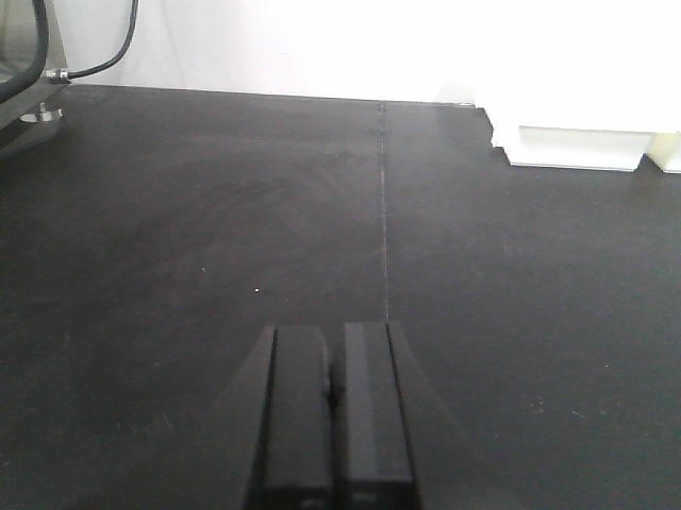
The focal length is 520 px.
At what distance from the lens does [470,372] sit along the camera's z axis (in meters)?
0.312

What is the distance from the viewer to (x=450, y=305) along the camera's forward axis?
363 mm

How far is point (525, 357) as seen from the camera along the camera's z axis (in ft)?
1.065

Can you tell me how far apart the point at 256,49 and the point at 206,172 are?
0.896 feet

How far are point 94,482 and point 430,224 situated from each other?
311mm

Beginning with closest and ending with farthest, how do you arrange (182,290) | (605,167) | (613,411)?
1. (613,411)
2. (182,290)
3. (605,167)

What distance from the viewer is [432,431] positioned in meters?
0.077

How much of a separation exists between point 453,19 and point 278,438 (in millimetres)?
695

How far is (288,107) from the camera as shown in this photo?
693mm

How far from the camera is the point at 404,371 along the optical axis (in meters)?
0.093

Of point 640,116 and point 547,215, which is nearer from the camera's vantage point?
point 547,215

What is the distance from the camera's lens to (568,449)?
10.67 inches

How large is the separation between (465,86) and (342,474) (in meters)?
0.711

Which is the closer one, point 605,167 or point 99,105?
point 605,167

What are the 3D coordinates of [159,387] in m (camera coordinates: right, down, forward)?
(-0.096, 0.088, 0.297)

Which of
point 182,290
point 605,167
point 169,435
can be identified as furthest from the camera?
point 605,167

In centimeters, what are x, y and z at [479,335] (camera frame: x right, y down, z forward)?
(9.6, 6.6, 33.9)

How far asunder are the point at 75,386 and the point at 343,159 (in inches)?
13.78

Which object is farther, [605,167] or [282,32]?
[282,32]

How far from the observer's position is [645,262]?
41.3cm

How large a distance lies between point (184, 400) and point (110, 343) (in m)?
0.069

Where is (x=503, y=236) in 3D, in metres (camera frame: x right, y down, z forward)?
(0.145, 0.003, 0.439)

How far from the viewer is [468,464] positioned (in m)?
0.070
